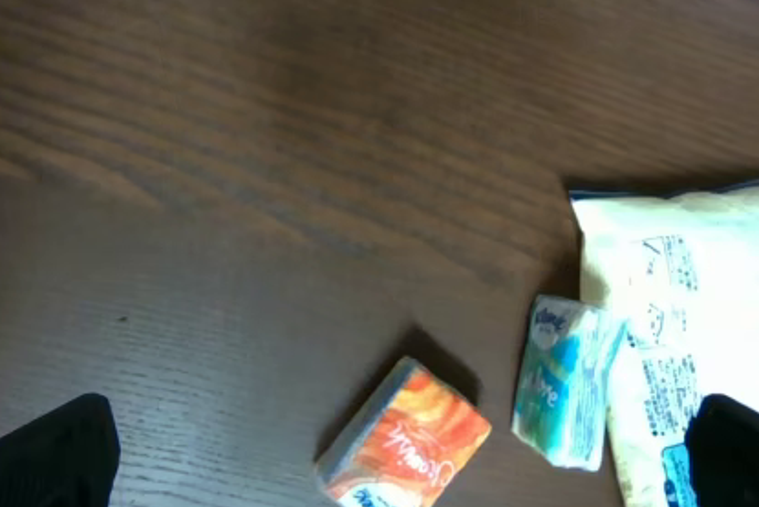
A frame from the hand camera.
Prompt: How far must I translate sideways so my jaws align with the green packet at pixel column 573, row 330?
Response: Approximately 8 cm right.

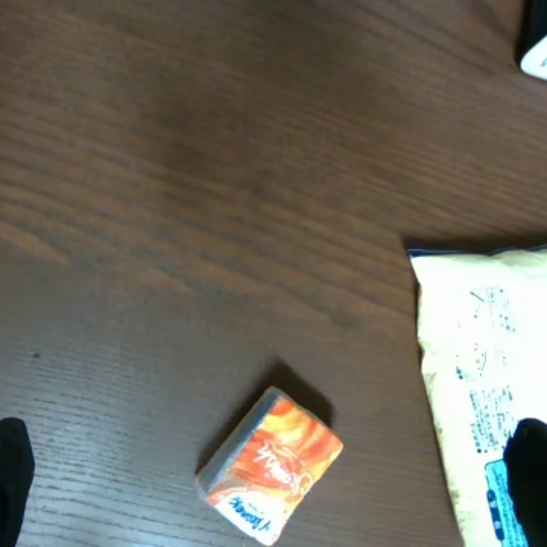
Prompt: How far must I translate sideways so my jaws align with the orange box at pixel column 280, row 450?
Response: Approximately 1 cm right.

